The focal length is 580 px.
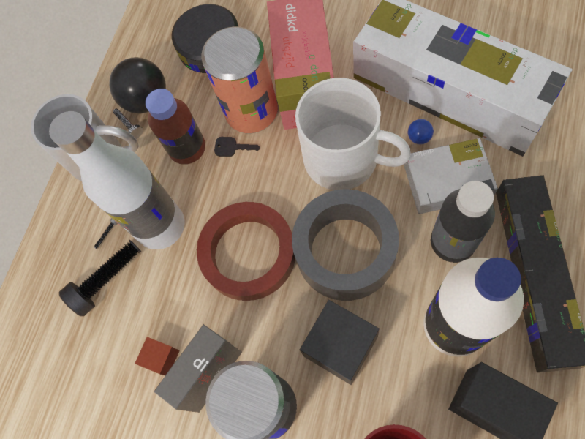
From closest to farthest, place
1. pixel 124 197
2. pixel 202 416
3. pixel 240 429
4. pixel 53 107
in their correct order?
pixel 240 429, pixel 124 197, pixel 202 416, pixel 53 107

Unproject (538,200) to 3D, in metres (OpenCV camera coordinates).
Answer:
(0.254, -0.019, 0.602)

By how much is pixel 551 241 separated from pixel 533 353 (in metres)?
0.11

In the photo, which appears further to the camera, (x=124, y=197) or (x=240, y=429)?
(x=124, y=197)

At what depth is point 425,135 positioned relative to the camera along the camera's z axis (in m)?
0.66

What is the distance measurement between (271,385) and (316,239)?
0.21 meters

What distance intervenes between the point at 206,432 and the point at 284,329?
130mm

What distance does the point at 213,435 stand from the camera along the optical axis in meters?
0.59

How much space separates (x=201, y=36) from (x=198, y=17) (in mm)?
30

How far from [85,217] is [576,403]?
566 mm

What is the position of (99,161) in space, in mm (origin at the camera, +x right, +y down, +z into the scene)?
(-164, -49, 493)

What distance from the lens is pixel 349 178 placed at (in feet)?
2.10

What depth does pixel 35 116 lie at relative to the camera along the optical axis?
2.106 feet

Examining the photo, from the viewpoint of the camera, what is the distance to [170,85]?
74.2 cm

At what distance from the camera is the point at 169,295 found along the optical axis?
25.46 inches

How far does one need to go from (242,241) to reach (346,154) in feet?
0.53

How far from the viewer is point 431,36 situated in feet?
2.10

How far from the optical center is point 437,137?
67.9cm

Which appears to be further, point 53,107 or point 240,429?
point 53,107

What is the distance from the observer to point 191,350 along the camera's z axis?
53.8 cm

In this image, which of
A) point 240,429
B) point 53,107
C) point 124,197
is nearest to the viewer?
point 240,429

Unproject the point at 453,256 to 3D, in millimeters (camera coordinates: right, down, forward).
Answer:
(168, 38, 606)

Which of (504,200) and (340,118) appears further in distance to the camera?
(340,118)
